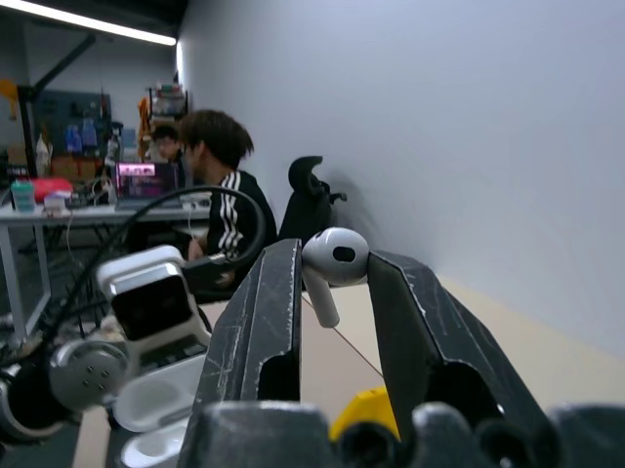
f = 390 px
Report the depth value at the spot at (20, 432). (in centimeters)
30.3 centimetres from the camera.
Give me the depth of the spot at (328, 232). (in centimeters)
The spot at (328, 232) sits about 10.6 centimetres away.
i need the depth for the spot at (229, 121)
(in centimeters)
122.6 centimetres.
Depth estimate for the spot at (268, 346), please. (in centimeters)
Maybe 5.9 centimetres.
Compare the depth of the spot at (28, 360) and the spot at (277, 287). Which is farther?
The farther one is the spot at (28, 360).
